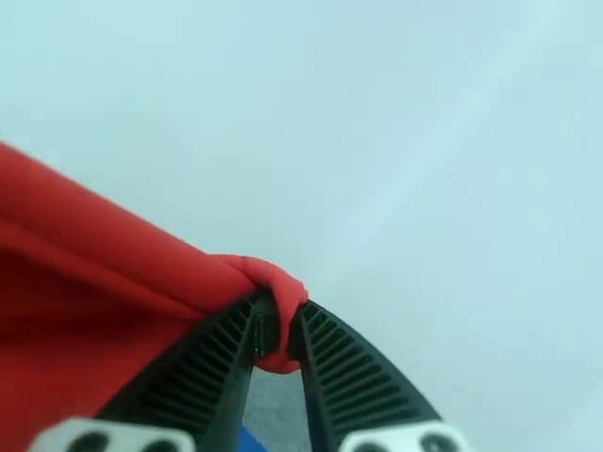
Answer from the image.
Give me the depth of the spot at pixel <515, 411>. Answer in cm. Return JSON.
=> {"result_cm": 51}
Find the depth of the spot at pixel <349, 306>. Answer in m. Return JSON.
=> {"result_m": 0.58}
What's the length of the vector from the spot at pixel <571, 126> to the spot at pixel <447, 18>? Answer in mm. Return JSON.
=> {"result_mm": 181}
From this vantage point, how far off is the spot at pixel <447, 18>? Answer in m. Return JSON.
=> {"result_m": 0.47}
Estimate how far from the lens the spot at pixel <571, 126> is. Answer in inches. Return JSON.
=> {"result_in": 18}
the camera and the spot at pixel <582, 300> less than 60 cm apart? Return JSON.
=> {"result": true}
